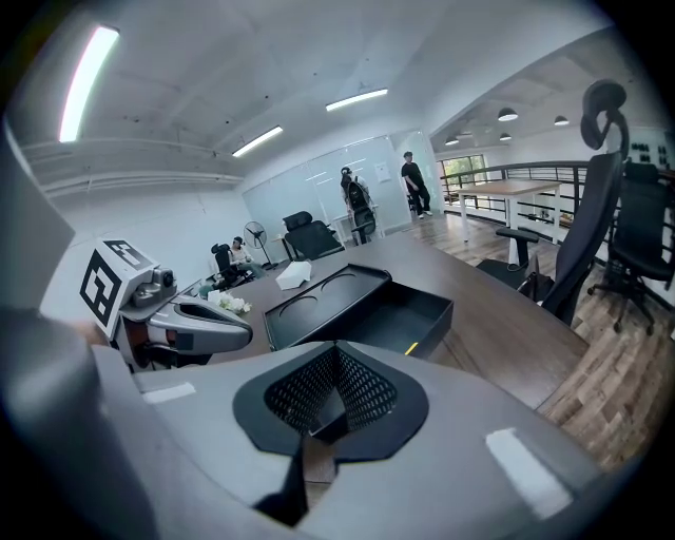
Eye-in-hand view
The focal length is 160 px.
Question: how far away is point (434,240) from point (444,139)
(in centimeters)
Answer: 377.2 cm

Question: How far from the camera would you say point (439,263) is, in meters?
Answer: 0.403 m

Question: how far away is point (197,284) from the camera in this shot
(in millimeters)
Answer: 2570 mm

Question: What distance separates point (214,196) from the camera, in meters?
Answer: 3.363 m

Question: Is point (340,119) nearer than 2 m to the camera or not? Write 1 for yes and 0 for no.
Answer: 0

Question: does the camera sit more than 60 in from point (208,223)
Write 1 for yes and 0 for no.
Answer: 1

